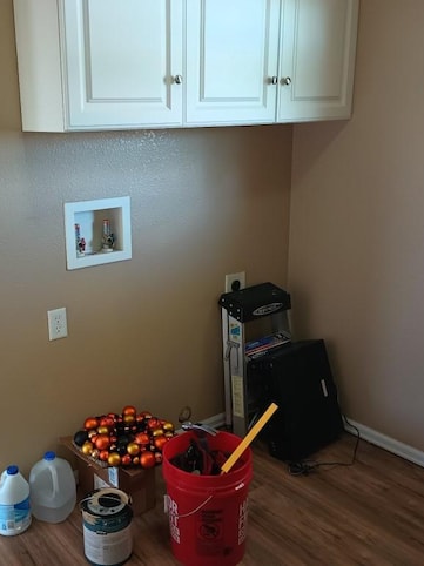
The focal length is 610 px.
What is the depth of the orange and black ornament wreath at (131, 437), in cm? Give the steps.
Endpoints: (73, 435), (174, 435)
Real size ~ 38.0 cm
Apparent size = 174 - 73 = 101 px
Distance from the camera = focal length * real size / apparent size = 610 * 38.0 / 101 = 229.5 cm
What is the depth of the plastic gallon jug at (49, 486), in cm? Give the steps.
Endpoints: (49, 450), (56, 523)
Real size ~ 27.4 cm
Apparent size = sqrt((56 - 49)**2 + (523 - 450)**2) = 73 px
Distance from the camera = focal length * real size / apparent size = 610 * 27.4 / 73 = 229.0 cm
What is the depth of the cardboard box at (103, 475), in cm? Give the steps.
Endpoints: (63, 454), (161, 490)
Real size ~ 39.3 cm
Apparent size = sqrt((161 - 63)**2 + (490 - 454)**2) = 104 px
Distance from the camera = focal length * real size / apparent size = 610 * 39.3 / 104 = 230.5 cm
